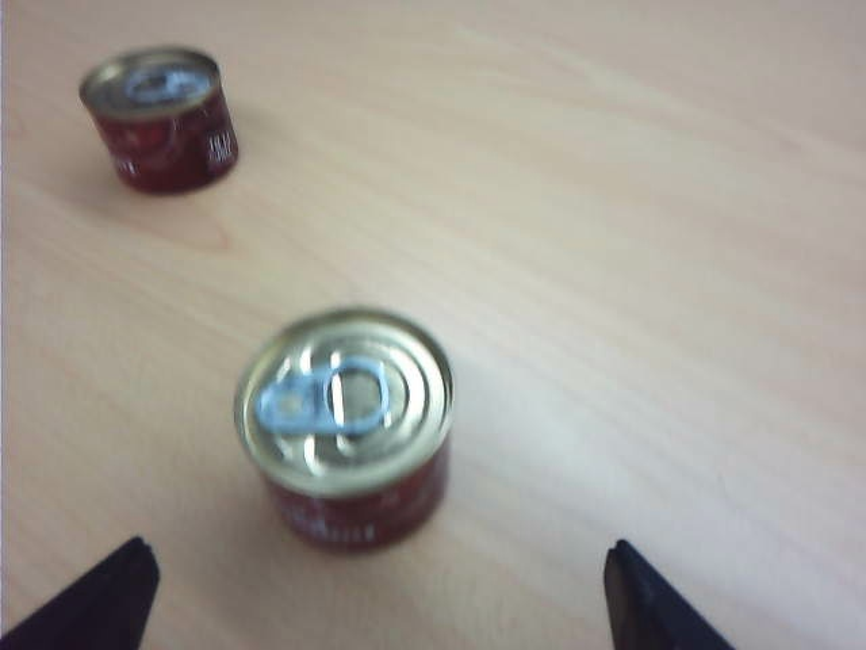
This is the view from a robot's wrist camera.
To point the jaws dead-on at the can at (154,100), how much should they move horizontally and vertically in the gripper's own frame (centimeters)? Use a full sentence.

In the gripper frame, pointing the fingers straight at the can at (154,100) calls for a shift of 10.7 centimeters to the left and 2.9 centimeters up.

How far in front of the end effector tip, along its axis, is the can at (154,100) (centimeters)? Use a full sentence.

The along-axis distance from the fingertips to the can at (154,100) works out to 18.9 centimeters.

